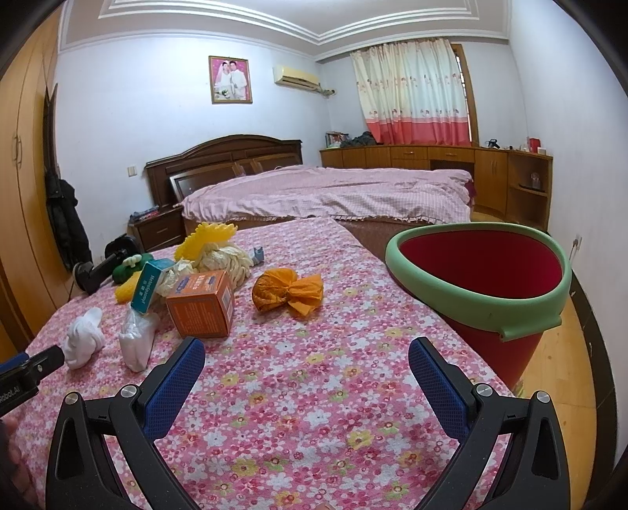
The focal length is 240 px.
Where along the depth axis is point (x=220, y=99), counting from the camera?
About 206.7 cm.
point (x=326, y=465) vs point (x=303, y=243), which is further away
Point (x=303, y=243).
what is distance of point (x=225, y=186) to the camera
About 193.8 cm.
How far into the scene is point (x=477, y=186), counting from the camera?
About 225.2 cm.
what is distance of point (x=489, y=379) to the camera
About 10.9 cm.
